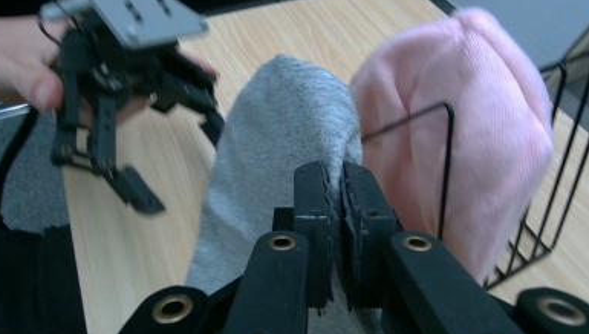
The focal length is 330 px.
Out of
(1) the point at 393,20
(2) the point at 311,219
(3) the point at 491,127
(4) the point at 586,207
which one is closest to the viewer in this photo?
(2) the point at 311,219

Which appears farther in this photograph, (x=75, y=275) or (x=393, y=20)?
(x=393, y=20)

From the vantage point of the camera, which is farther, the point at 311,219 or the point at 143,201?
the point at 143,201

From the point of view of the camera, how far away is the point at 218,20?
1.669ft

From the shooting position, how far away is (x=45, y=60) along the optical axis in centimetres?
21.9

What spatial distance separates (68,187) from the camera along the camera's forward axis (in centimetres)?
34.1

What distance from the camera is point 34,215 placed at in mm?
949

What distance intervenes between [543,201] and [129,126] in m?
0.475

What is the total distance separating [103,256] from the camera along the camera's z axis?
0.989ft

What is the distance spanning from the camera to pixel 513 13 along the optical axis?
1.303 m

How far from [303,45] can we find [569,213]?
39.0 centimetres

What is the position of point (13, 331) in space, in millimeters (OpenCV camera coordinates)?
(-250, 146, 300)

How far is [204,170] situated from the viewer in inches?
14.05

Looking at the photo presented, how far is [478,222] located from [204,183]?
0.835 feet

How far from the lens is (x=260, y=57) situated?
18.36 inches

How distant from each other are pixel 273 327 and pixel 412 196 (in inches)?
8.56

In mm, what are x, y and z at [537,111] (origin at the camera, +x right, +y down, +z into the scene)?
(135, -31, 180)

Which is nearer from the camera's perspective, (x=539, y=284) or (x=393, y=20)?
(x=539, y=284)

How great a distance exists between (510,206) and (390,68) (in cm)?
11.0

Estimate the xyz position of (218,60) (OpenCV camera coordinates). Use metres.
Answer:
(-0.104, -0.145, 0.457)

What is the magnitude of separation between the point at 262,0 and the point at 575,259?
5.110 feet

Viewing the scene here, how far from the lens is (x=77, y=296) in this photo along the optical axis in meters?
0.324

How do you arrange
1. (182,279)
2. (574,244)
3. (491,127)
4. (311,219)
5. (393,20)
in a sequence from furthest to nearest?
(393,20) → (574,244) → (182,279) → (491,127) → (311,219)
